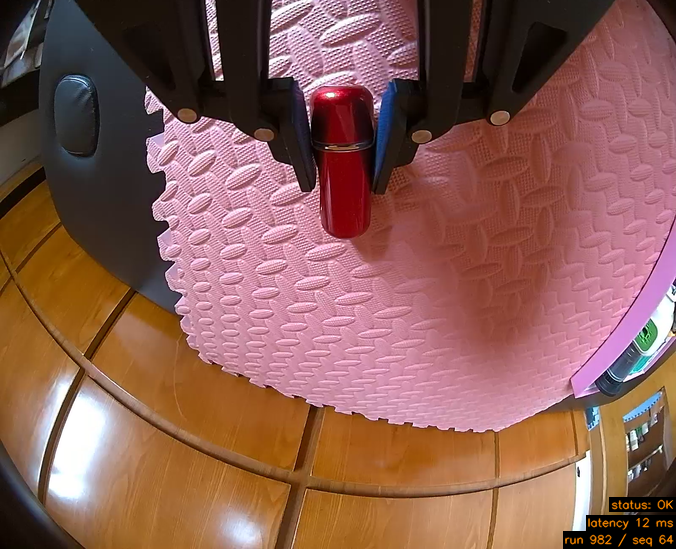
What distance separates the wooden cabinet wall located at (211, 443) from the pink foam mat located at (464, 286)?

36.8 centimeters

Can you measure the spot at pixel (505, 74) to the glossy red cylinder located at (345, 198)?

8.1 centimeters

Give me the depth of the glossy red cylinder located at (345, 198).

11.1 centimeters

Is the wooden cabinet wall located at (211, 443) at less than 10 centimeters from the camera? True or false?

False

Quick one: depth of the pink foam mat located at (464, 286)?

15.8 centimeters

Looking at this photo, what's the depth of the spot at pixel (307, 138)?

9.2 centimeters

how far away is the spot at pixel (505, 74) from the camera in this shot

4.6 centimeters

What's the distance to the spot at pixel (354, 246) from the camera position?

15.6 centimeters

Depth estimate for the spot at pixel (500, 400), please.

26.3 centimeters

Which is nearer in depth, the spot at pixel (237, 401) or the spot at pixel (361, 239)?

The spot at pixel (361, 239)

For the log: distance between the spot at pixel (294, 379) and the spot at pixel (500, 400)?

27.9 centimeters

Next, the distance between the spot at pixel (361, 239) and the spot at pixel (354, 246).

0.7 centimeters

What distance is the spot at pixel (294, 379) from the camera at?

29.8 centimeters

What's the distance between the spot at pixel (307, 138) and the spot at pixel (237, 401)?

37.2 centimeters

